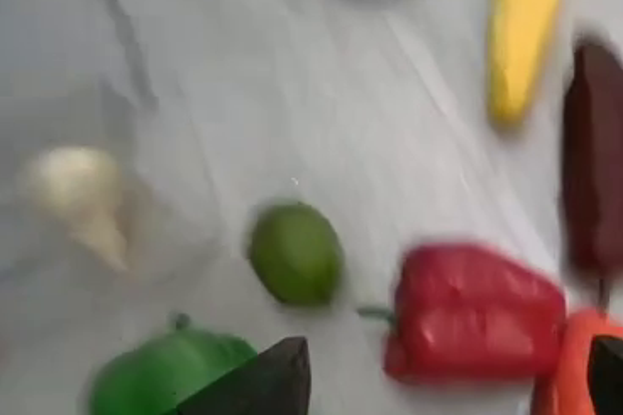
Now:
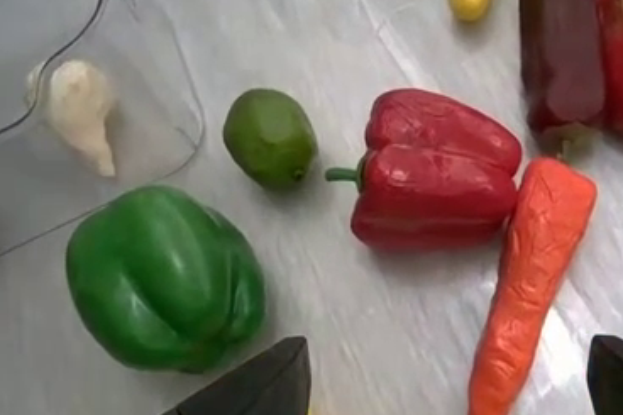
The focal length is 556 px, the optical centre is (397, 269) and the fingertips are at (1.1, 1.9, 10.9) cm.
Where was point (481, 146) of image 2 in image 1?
[522, 306]
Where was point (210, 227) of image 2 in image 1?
[224, 357]
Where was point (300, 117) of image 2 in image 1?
[330, 240]
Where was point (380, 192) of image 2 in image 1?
[418, 352]
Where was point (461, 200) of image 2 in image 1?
[500, 360]
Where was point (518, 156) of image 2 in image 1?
[561, 311]
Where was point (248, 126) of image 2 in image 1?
[273, 250]
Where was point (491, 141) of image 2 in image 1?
[533, 300]
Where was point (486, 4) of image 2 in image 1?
[526, 102]
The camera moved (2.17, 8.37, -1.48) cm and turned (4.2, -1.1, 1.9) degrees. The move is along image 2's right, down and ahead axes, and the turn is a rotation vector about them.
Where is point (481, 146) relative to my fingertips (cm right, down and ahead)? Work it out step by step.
Match in image 1: (522, 306)
Lens distortion: small
Without the rotation = (522, 306) rotated by (-4.2, 1.1, -1.9) degrees = (536, 343)
Parallax in y = 343 − 146 = 197 px
Pixels from centre = 343 − 269 = 74 px
Depth = (focal length × move down − pixels from centre × move ahead) / parallax = (556 × 8.37 − 74 × (-1.48)) / 197 = (4653.72 − (-109.52)) / 197 = 4763.24 / 197 = 24.2 cm
Right of the camera = (x − centre x) × depth / focal length = (481 − 397) × 24.2 / 556 = 3.7 cm
Down from the camera = (y − centre y) × depth / focal length = (146 − 269) × 24.2 / 556 = -5.4 cm
Offset = (right, down, depth) − fingertips = (3.7, -5.4, 24.2) − (1.1, 1.9, 10.9) = (2.6, -7.3, 13.3) cm
If I closed now, would that point be between the fingertips? no
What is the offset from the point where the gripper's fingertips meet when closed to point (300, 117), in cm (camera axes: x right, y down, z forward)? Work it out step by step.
Match in image 1: (330, 240)
Lens distortion: small
Without the rotation = (330, 240) rotated by (-4.2, 1.1, -1.9) degrees = (341, 283)
Parallax in y = 283 − 117 = 166 px
Pixels from centre = 283 − 269 = 14 px
Depth = (focal length × move down − pixels from centre × move ahead) / parallax = (556 × 8.37 − 14 × (-1.48)) / 166 = (4653.72 − (-20.72)) / 166 = 4674.44 / 166 = 28.2 cm
Right of the camera = (x − centre x) × depth / focal length = (300 − 397) × 28.2 / 556 = -4.9 cm
Down from the camera = (y − centre y) × depth / focal length = (117 − 269) × 28.2 / 556 = -7.7 cm
Offset = (right, down, depth) − fingertips = (-4.9, -7.7, 28.2) − (1.1, 1.9, 10.9) = (-6.0, -9.6, 17.3) cm
If I closed now, would that point be between the fingertips? no
